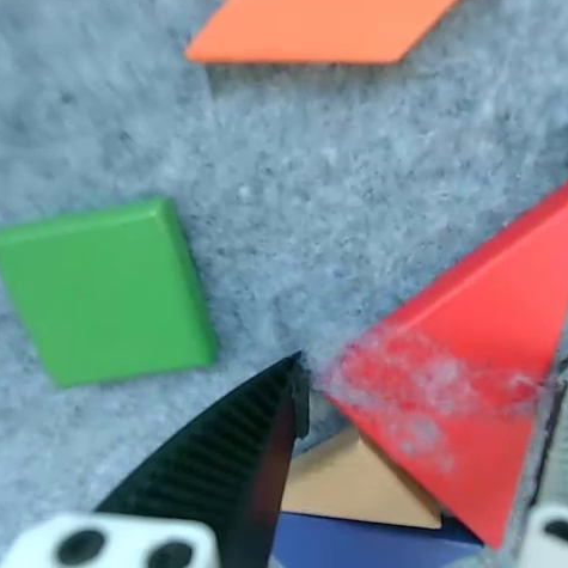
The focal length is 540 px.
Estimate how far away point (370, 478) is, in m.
0.12
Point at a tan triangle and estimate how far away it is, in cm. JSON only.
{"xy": [358, 486], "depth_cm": 12.5}
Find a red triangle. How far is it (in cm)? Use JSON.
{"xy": [483, 341], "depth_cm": 10.8}
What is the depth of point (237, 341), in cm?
11.9
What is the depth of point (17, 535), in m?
0.15
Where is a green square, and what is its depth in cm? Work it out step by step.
Pixel: (101, 292)
Opposite edges: (19, 315), (199, 277)
Span in the image = sqrt((199 - 19)^2 + (315 - 277)^2) = 184 px
Actual span: about 3.5 cm
Depth = focal length * actual span / span in the image = 540 * 3.5 / 184 = 10.3 cm
